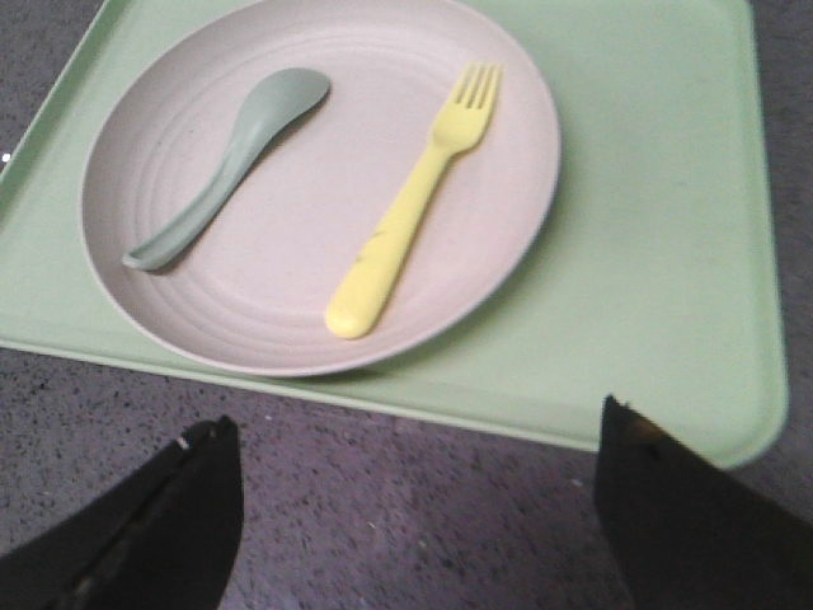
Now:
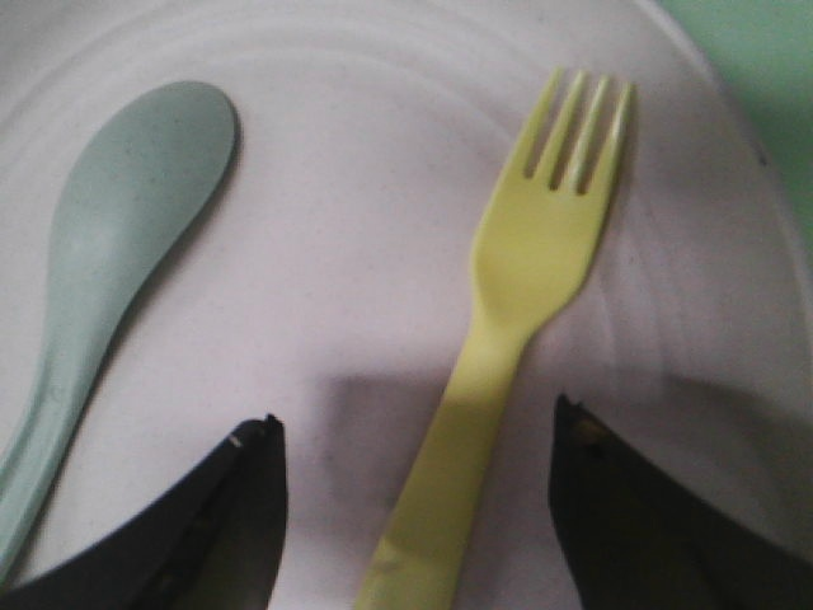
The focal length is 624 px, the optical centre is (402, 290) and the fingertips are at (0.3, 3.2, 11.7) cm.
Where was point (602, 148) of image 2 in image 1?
[488, 91]
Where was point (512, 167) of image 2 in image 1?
[450, 99]
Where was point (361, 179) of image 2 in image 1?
[384, 108]
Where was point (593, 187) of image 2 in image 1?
[484, 106]
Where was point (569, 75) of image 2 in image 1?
[475, 65]
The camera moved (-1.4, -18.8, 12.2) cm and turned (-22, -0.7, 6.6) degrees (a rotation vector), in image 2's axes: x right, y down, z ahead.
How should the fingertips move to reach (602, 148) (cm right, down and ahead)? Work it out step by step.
Match in image 1: (488, 91)
Lens distortion: small
With the camera's turn undone = (488, 91) rotated by (22, 0.7, -6.6) degrees = (472, -241)
Disparity in y = -241 - 148 = -389 px
Pixels from centre = -241 - 290 = -531 px
Depth = (focal length * move down - pixels from centre * move ahead) / disparity = (624 * (-18.8) - (-531) * 12.2) / (-389) = (-11731.2 - (-6478.2)) / (-389) = -5253 / (-389) = 13.5 cm
Right of the camera = (x - centre x) * depth / focal length = (602 - 402) * 13.5 / 624 = 4.3 cm
Down from the camera = (y - centre y) * depth / focal length = (148 - 290) * 13.5 / 624 = -3.1 cm
From the fingertips = (right, down, depth) - fingertips = (4.3, -3.1, 13.5) - (0.3, 3.2, 11.7) = (4.0, -6.3, 1.8) cm
Is that point where the fingertips would close? no
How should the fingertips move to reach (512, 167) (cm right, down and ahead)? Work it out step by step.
Match in image 1: (450, 99)
Lens distortion: small
With the camera's turn undone = (450, 99) rotated by (22, 0.7, -6.6) degrees = (426, -222)
Disparity in y = -222 - 167 = -389 px
Pixels from centre = -222 - 290 = -512 px
Depth = (focal length * move down - pixels from centre * move ahead) / disparity = (624 * (-18.8) - (-512) * 12.2) / (-389) = (-11731.2 - (-6246.4)) / (-389) = -5484.8 / (-389) = 14.1 cm
Right of the camera = (x - centre x) * depth / focal length = (512 - 402) * 14.1 / 624 = 2.5 cm
Down from the camera = (y - centre y) * depth / focal length = (167 - 290) * 14.1 / 624 = -2.8 cm
From the fingertips = (right, down, depth) - fingertips = (2.5, -2.8, 14.1) - (0.3, 3.2, 11.7) = (2.2, -6.0, 2.4) cm
Is that point where the fingertips would close? no
